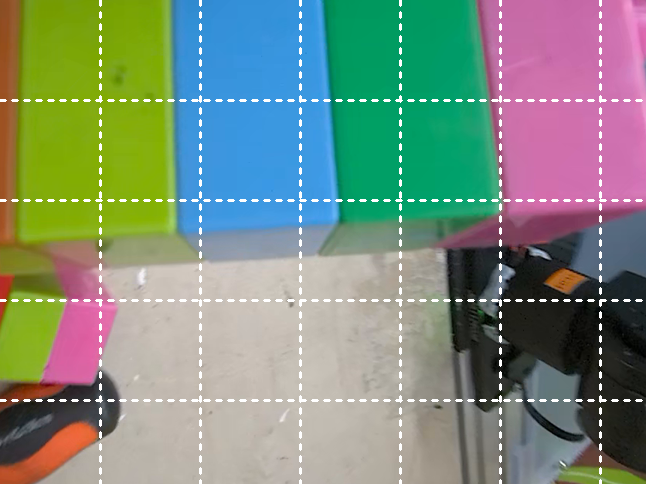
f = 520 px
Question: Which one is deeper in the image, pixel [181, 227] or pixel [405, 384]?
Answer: Farther: pixel [405, 384]

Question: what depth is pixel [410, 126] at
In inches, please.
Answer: Around 2.6 inches.

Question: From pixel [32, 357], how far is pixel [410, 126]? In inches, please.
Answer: The distance is about 6.6 inches.

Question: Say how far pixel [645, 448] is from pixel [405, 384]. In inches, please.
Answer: Around 5.5 inches.

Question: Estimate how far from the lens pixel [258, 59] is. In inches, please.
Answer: It's roughly 2.5 inches from the lens.

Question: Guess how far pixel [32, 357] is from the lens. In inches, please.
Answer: It's roughly 6.9 inches from the lens.

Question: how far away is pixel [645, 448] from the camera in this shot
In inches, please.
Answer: Roughly 12.0 inches from the viewpoint.

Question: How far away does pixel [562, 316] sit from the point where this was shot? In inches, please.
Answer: About 13.8 inches.

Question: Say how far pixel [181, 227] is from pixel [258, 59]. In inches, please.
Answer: About 0.9 inches, straight-line.

